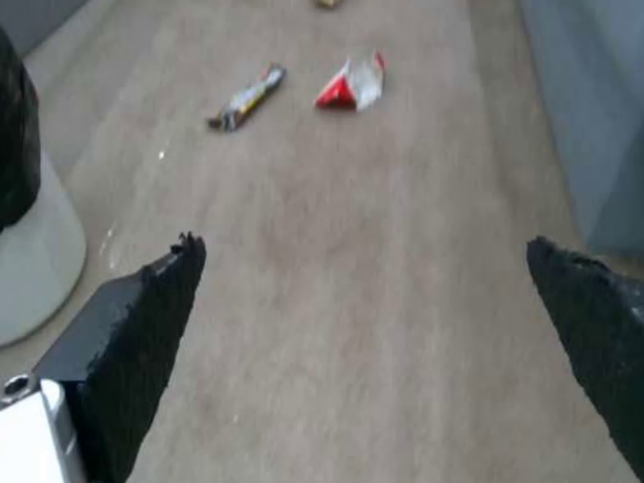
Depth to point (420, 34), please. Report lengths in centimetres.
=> 91 cm.
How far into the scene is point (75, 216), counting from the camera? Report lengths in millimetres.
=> 627 mm.
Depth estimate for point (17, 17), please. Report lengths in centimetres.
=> 102 cm.
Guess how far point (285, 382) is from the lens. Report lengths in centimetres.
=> 50 cm.
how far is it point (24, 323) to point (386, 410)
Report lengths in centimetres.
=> 51 cm.
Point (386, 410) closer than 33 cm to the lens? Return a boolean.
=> False
